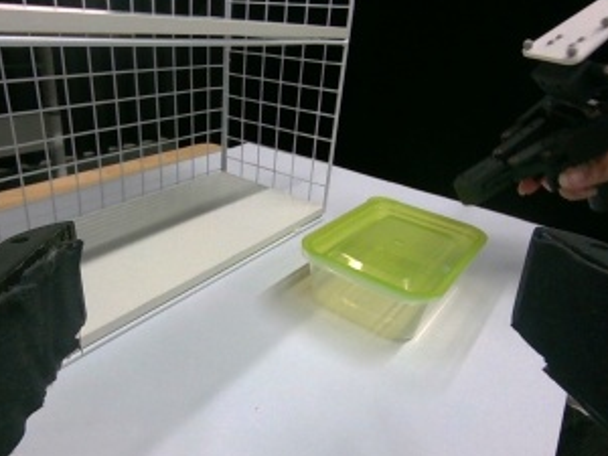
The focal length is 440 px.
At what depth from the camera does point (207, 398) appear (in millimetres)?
257

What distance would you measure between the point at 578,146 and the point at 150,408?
0.35 metres

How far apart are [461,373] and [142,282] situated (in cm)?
23.5

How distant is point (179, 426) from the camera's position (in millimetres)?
237

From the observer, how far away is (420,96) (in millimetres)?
759

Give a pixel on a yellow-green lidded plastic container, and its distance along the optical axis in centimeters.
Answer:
(396, 256), 37.5 centimeters

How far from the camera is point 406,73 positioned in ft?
2.49

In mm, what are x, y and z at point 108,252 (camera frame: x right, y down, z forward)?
(-166, 21, 357)

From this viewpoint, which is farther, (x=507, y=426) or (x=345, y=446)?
(x=507, y=426)

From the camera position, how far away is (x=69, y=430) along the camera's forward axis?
22.2 cm

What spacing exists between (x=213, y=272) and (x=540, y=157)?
27.3 centimetres

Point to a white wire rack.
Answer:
(284, 82)

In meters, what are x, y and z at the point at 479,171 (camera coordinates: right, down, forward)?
(0.143, -0.047, 0.377)

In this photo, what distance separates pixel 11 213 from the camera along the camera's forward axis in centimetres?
40.8

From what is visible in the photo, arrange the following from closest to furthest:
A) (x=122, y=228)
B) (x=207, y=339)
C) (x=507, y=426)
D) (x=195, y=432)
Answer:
1. (x=195, y=432)
2. (x=507, y=426)
3. (x=207, y=339)
4. (x=122, y=228)

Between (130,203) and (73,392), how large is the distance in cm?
24.3

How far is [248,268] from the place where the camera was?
1.290 feet

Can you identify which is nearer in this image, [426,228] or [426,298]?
[426,298]

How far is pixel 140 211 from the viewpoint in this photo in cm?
43.3
